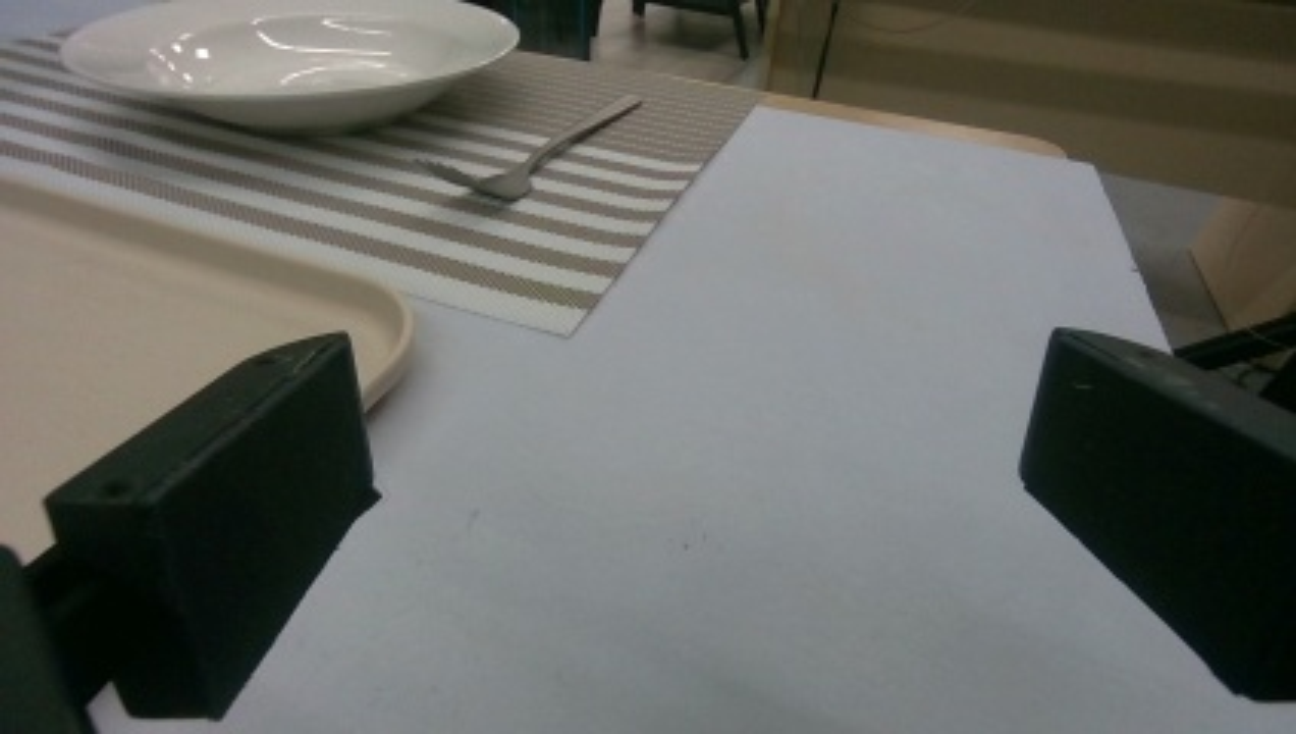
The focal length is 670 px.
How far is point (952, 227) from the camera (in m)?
0.288
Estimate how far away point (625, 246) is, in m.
0.260
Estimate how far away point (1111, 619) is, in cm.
14.4
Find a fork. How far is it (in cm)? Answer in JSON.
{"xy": [505, 185], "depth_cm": 29.5}
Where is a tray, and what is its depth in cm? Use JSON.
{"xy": [142, 304], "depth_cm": 20.9}
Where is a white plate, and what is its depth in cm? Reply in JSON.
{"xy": [276, 65], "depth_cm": 38.6}
